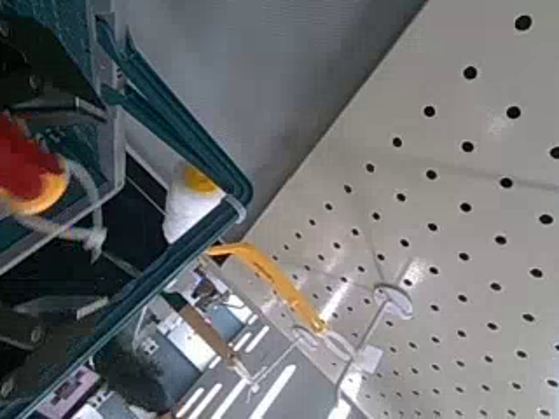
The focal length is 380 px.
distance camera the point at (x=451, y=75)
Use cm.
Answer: 19.6 centimetres
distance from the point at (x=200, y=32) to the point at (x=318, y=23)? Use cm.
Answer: 11.8 centimetres
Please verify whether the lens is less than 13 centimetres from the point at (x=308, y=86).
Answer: no
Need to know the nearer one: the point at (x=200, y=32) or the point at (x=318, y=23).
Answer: the point at (x=318, y=23)
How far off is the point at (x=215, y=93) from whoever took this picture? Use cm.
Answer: 35.5 centimetres
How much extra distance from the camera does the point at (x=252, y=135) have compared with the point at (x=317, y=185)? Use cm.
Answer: 5.7 centimetres
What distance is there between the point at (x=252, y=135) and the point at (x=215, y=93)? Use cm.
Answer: 5.2 centimetres
